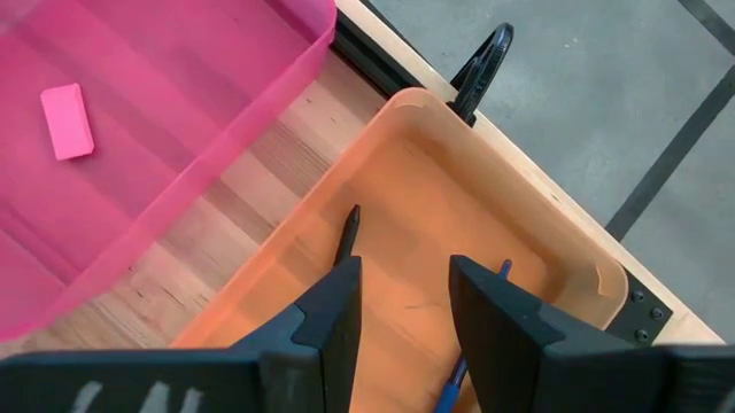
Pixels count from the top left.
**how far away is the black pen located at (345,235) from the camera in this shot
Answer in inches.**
10.6 in

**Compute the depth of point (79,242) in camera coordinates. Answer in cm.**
25.3 cm

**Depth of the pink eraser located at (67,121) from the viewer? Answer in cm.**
24.8 cm

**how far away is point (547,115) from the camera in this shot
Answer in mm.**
1241 mm

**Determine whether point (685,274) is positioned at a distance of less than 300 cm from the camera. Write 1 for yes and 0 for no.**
1

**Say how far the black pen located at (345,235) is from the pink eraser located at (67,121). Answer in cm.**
20.2 cm

